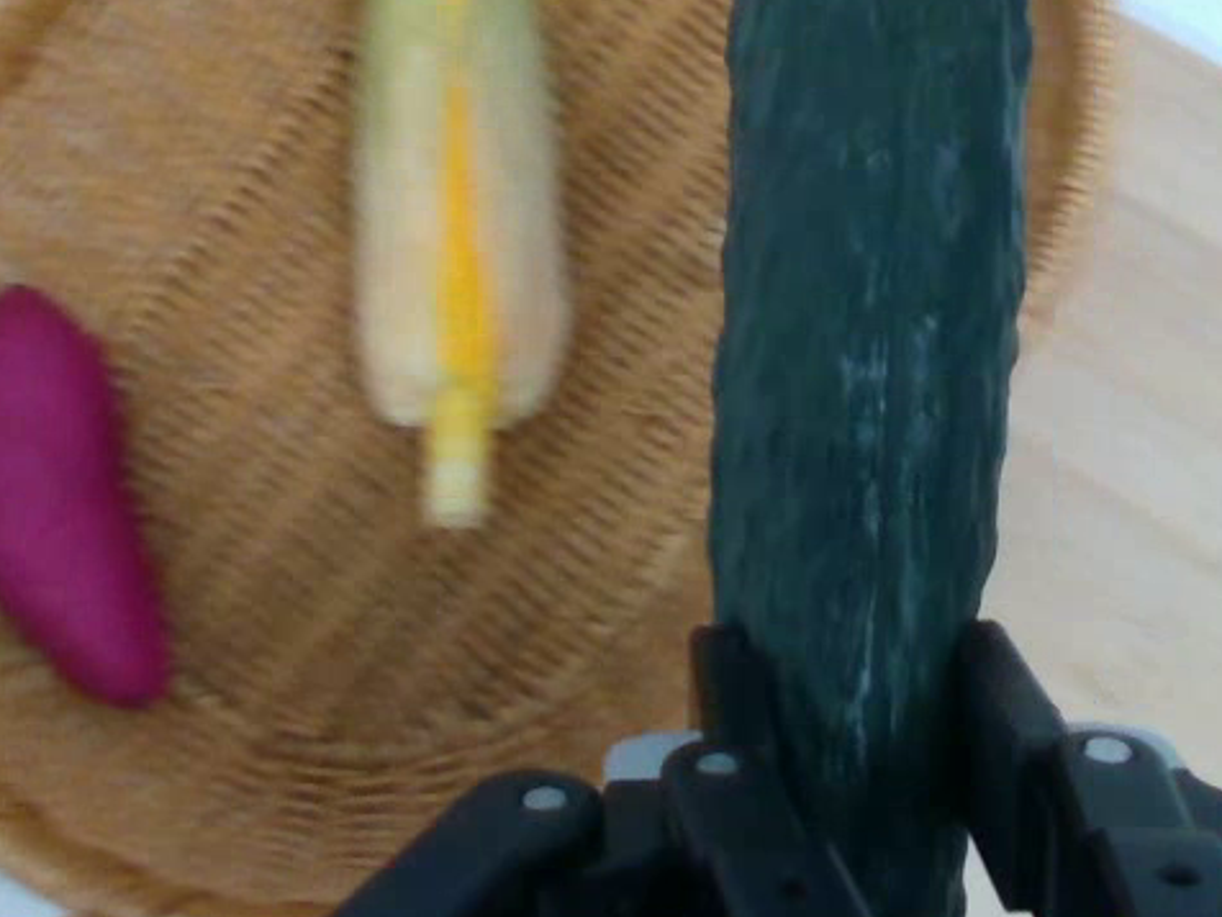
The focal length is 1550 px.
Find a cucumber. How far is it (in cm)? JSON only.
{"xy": [876, 62], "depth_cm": 17.3}
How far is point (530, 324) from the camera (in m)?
0.392
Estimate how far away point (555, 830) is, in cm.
14.0
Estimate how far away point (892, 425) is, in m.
0.175
